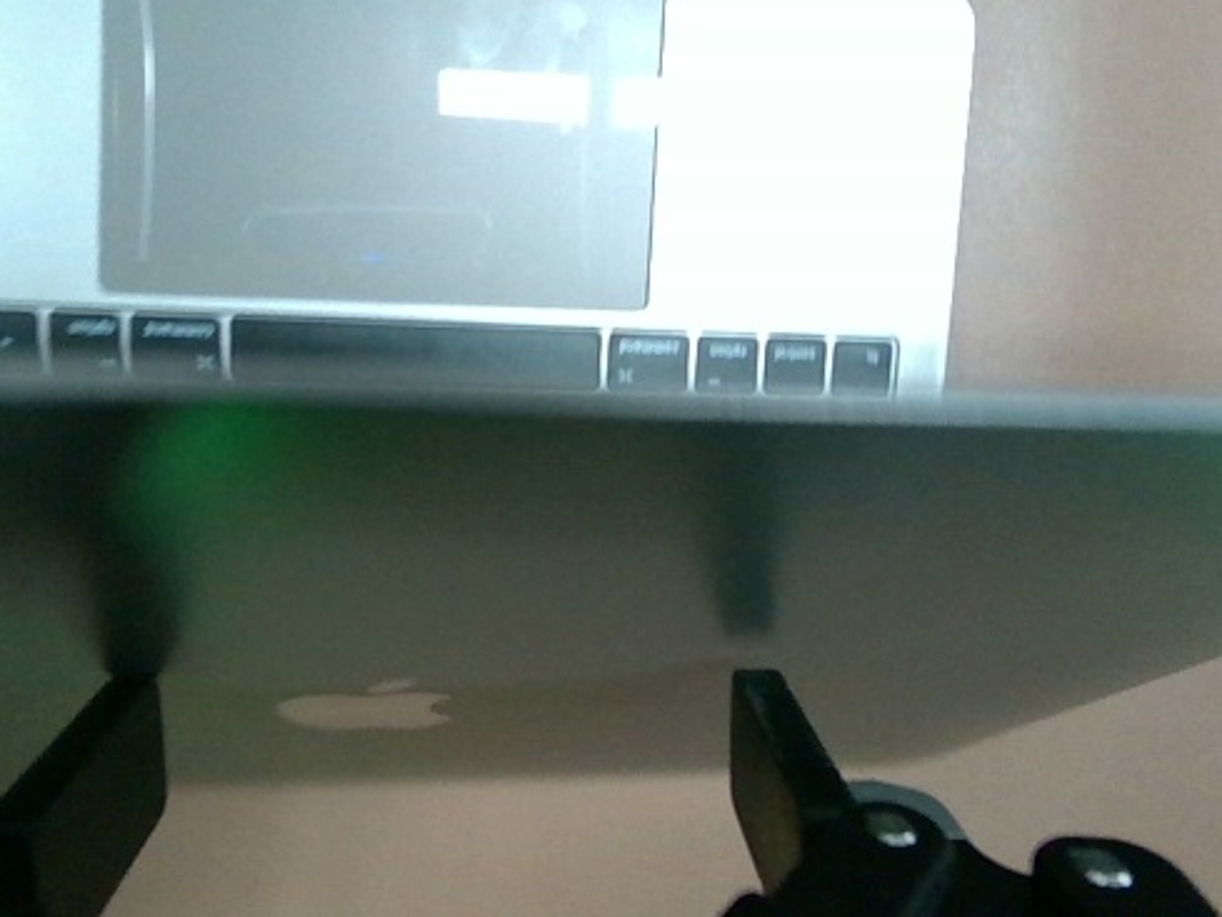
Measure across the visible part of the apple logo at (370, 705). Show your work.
Physical size ~ 4.0 cm
Opposite edges: (278, 705), (436, 705)
Size in pixels = 436 - 278 = 158 px
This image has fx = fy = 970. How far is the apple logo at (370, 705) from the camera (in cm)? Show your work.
Distance from the camera = focal length * physical size / size in pixels = 970 * 4.0 / 158 = 24.6 cm
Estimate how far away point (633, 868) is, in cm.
26.7
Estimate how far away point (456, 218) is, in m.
0.24
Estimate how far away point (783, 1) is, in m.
0.25
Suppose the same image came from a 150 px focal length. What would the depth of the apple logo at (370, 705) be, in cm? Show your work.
Distance from the camera = focal length * physical size / size in pixels = 150 * 4.0 / 158 = 3.8 cm
